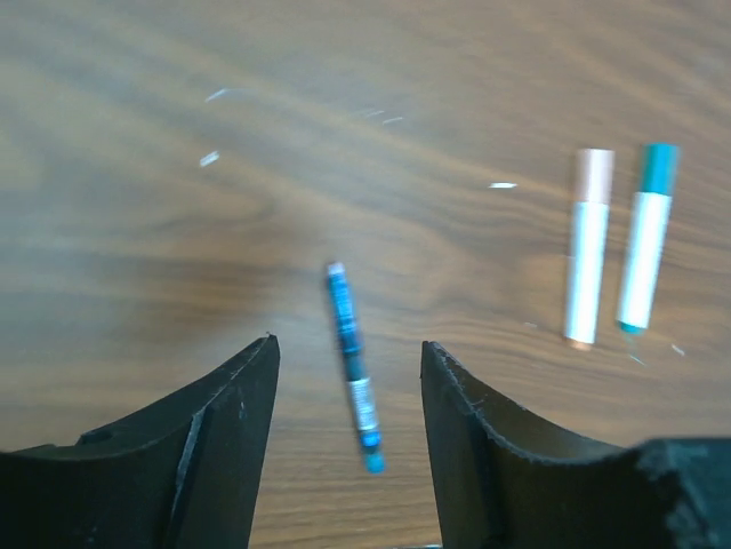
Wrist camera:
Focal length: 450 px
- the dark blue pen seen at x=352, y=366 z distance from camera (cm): 23
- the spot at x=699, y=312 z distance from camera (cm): 34
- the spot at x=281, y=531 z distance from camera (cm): 24
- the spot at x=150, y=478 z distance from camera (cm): 6
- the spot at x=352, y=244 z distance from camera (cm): 22
